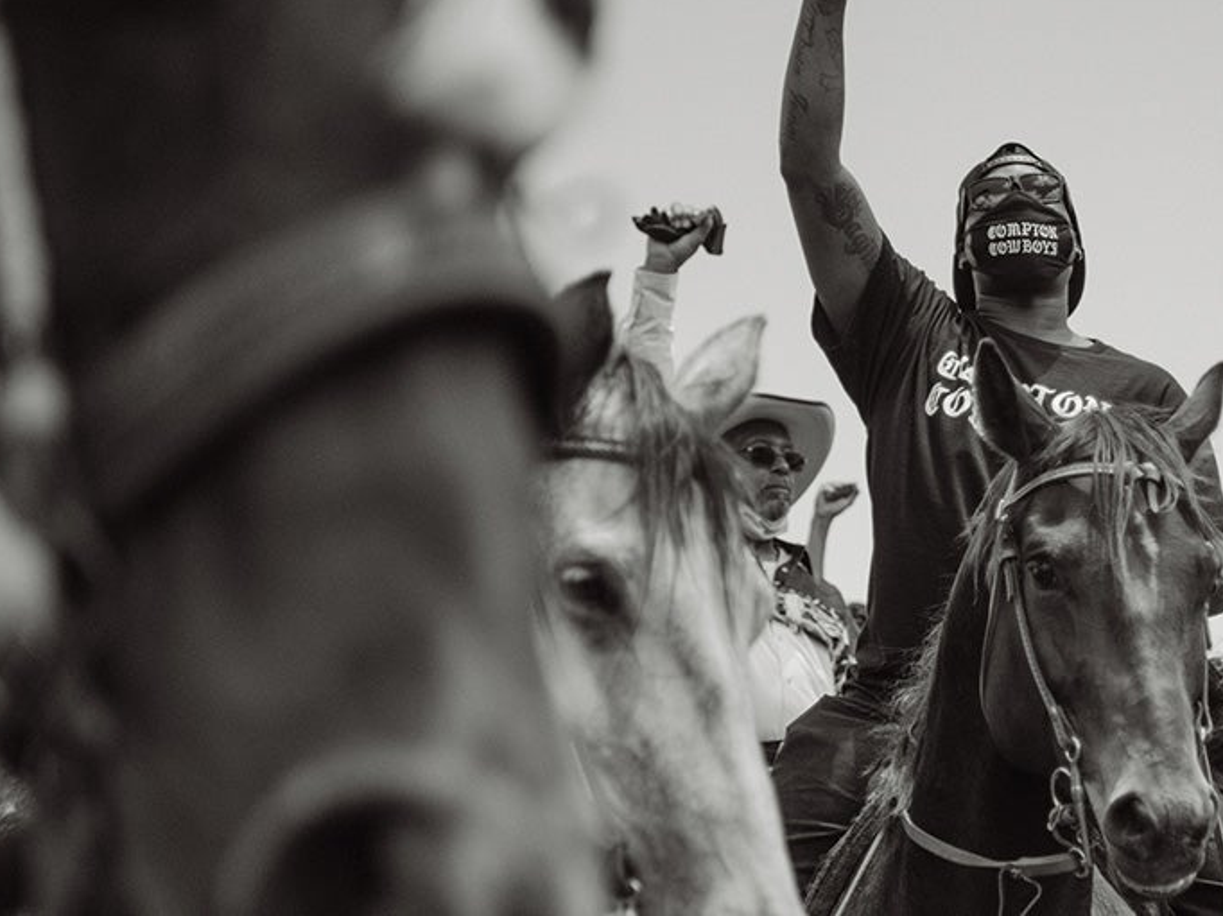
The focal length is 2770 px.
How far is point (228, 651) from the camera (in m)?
1.900
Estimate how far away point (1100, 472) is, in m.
3.658
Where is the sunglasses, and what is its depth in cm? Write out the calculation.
Pixel: (1019, 181)
Endpoints: (969, 194), (1064, 185)
Size in the image = sqrt((1064 - 969)^2 + (194 - 185)^2) = 95 px
Physical size ≈ 14.7 cm
Distance from the camera = focal length * physical size / size in the image = 2770 * 14.7 / 95 = 428.6 cm
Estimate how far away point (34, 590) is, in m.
1.931
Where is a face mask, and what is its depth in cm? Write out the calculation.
Pixel: (1021, 244)
Endpoints: (967, 244), (1076, 246)
Size in the image = sqrt((1076 - 967)^2 + (246 - 244)^2) = 109 px
Physical size ≈ 16.7 cm
Distance from the camera = focal length * physical size / size in the image = 2770 * 16.7 / 109 = 424.4 cm
